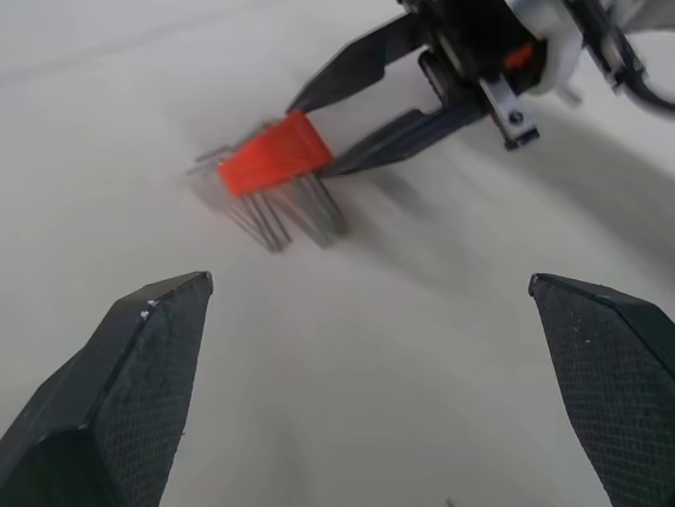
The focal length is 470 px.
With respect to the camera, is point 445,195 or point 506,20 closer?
point 506,20

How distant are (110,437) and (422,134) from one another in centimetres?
17.3

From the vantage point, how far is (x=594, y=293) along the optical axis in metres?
0.082

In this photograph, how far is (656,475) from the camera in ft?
0.210

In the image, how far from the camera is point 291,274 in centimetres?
20.1

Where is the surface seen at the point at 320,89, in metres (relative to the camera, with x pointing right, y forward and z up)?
(-0.008, 0.228, 0.080)

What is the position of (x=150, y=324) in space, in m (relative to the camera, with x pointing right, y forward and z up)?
(-0.028, 0.070, -0.011)

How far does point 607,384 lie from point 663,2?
19.0cm

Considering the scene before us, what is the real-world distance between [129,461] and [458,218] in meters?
0.200

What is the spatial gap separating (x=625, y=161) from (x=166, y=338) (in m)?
0.307

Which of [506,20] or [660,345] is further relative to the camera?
[506,20]

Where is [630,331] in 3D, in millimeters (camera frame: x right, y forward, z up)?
(44, 70, -12)

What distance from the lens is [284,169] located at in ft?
0.699

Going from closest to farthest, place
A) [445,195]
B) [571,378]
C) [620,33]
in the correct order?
[571,378] → [620,33] → [445,195]

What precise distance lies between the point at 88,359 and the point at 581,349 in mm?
81

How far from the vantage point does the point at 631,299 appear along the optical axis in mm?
78

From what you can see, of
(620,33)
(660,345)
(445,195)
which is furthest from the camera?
(445,195)

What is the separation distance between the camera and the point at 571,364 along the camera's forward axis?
0.087m

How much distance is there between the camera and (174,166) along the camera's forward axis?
0.227 meters

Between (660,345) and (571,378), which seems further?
(571,378)

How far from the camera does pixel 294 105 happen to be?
23.2cm

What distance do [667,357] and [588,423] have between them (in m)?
0.023

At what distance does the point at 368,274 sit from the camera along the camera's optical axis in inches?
8.16
